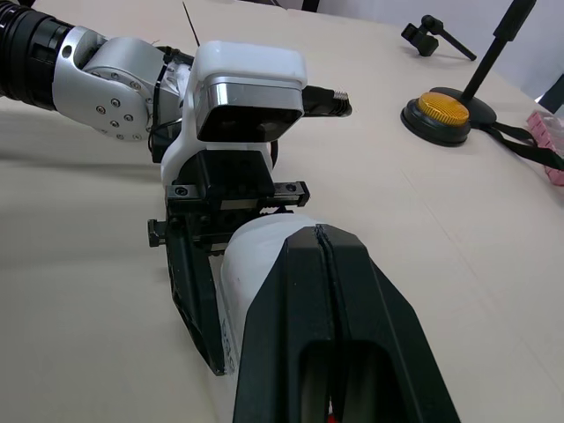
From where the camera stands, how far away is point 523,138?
44.0cm

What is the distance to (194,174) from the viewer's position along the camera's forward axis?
0.168 m

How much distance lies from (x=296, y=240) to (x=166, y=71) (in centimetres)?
17.5

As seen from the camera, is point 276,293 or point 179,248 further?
point 179,248

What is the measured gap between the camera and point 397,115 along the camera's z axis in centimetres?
45.0

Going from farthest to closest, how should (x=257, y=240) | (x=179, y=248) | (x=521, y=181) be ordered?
(x=521, y=181) > (x=179, y=248) > (x=257, y=240)

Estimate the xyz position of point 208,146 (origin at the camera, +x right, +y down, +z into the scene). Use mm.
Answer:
(-36, -32, 166)

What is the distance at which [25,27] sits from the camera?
19.4 centimetres

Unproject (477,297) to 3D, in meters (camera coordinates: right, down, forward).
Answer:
(0.142, 0.062, 0.247)

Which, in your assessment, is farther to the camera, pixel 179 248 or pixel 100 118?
pixel 100 118

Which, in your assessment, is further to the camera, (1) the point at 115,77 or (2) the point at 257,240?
(1) the point at 115,77

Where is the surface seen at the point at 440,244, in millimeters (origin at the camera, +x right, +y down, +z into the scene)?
(130, 26, 280)

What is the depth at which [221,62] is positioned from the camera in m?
0.125

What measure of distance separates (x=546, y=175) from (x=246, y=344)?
497 millimetres

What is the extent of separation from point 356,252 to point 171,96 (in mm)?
173

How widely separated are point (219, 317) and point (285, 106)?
83 millimetres

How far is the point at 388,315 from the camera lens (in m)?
0.063

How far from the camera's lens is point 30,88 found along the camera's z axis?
20.4 cm

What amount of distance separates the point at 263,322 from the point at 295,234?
0.091 ft

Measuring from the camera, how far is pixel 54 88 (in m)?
0.201

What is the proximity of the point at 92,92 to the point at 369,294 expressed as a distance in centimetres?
20.8

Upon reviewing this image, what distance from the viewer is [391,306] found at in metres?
0.065

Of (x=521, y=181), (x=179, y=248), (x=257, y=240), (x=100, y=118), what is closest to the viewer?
(x=257, y=240)
